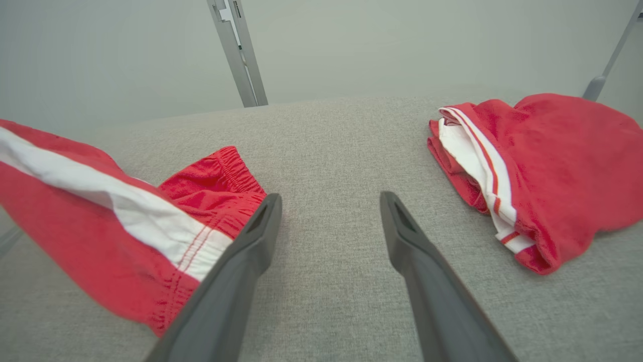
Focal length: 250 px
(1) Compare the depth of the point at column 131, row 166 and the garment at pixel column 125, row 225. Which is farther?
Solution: It would be the point at column 131, row 166.
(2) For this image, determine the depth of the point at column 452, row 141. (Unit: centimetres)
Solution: I'd estimate 23.1 cm.
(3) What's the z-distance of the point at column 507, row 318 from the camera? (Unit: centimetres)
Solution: It's roughly 14.2 cm from the lens.
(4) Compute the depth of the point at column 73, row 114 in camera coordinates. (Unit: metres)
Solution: Approximately 0.740 m.
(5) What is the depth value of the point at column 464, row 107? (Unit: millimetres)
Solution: 268 mm from the camera.
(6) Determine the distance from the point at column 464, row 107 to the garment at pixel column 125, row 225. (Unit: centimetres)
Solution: Just about 31.7 cm.
